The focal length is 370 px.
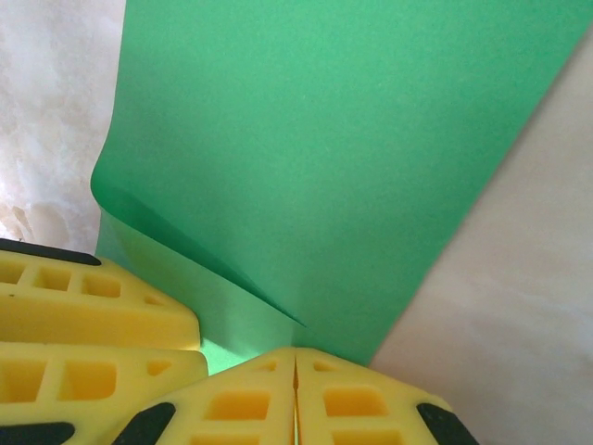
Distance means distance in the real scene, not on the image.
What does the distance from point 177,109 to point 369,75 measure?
4.9 cm

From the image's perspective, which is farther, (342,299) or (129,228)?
(129,228)

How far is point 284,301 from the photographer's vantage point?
0.09 m

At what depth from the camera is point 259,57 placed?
2.94 inches

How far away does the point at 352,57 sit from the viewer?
0.07m

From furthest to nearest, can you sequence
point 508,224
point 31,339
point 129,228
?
point 129,228, point 31,339, point 508,224

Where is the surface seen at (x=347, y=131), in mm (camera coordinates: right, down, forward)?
(10, -18, 70)

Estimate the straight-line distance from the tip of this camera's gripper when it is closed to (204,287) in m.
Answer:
0.03

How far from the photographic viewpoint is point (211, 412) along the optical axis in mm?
64

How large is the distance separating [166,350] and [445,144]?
3.02 inches

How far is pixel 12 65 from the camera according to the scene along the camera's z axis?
121 mm

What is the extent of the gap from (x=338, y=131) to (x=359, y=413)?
0.06 meters

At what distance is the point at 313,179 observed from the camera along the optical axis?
7.6cm

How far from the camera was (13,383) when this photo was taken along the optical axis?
6.6 cm

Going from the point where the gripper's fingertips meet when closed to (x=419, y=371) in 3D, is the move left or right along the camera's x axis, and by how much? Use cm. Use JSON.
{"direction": "right", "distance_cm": 2.5}

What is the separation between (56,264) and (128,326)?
0.085ft

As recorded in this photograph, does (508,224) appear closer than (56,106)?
Yes

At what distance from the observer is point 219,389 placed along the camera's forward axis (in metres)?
0.07

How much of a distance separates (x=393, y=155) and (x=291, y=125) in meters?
0.02

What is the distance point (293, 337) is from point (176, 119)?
0.202ft

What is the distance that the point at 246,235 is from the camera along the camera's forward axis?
3.47 inches

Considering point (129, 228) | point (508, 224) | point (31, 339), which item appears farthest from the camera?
point (129, 228)

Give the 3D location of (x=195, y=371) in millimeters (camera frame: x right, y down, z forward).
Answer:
(-24, 35, 87)

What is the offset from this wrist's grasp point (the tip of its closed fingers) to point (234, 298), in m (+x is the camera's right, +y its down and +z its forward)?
(-0.017, -0.016, 0.002)

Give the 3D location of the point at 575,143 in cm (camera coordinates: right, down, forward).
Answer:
(4.1, -1.2, 5.3)

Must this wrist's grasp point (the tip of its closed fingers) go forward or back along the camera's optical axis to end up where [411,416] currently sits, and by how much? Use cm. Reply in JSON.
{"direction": "back", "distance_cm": 3.4}
